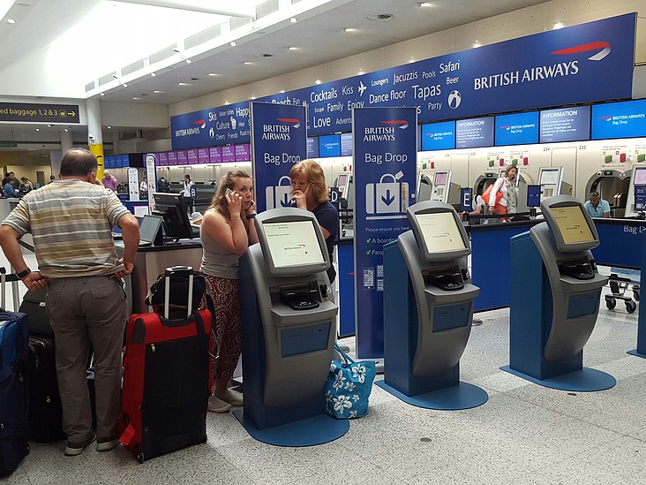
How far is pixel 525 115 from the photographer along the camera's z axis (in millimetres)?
8780

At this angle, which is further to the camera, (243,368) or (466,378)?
(466,378)

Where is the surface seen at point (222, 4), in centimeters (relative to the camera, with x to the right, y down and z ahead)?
(-166, -394, 964)

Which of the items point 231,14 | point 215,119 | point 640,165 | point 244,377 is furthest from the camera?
point 215,119

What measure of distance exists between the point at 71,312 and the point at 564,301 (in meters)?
2.98

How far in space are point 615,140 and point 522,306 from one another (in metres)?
5.15

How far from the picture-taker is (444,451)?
9.81 feet

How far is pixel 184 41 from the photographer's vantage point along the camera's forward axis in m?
12.4

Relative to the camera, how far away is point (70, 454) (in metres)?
2.99

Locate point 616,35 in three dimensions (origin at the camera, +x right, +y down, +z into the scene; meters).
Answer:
(3.62, -2.55, 7.14)

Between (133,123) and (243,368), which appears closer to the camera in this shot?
(243,368)

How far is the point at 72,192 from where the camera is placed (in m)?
2.97

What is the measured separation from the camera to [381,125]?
420 cm

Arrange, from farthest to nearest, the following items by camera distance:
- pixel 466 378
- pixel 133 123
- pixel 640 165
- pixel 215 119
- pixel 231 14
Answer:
pixel 133 123, pixel 215 119, pixel 231 14, pixel 640 165, pixel 466 378

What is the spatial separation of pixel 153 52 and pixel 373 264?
39.4 ft

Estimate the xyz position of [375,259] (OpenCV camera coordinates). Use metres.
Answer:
(0.39, 0.12, 4.26)

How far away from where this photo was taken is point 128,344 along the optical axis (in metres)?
2.86

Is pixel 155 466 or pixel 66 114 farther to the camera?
pixel 66 114

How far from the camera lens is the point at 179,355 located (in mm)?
2934

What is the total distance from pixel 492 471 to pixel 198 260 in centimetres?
269

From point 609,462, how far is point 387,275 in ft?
5.35

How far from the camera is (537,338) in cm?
393

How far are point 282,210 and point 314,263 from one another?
36cm
